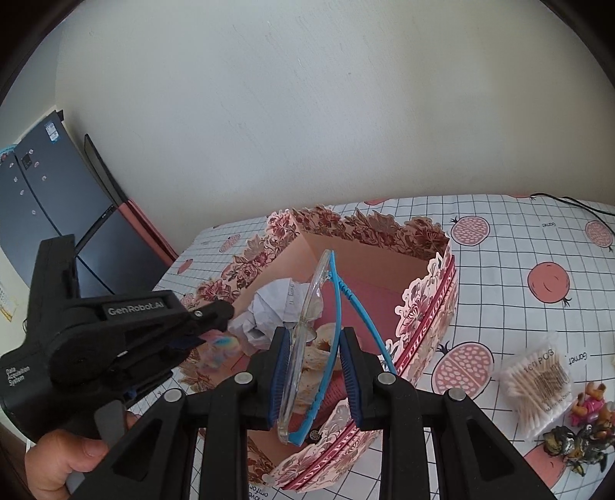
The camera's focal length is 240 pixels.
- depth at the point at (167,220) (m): 1.176
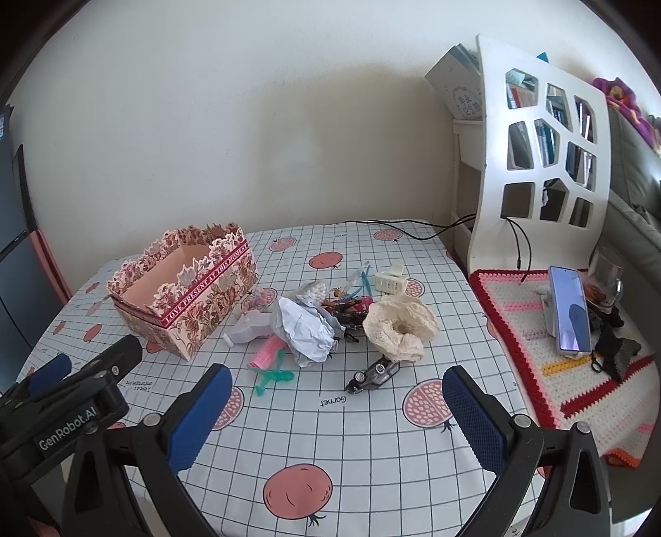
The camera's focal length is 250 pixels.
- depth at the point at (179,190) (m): 0.675
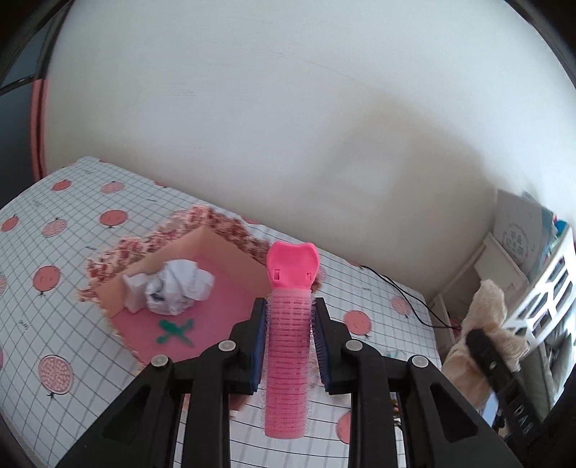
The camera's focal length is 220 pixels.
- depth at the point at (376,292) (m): 0.524
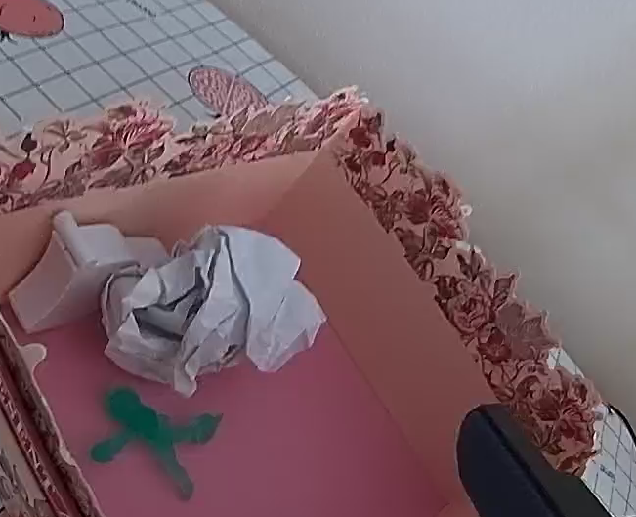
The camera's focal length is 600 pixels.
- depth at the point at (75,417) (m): 0.245
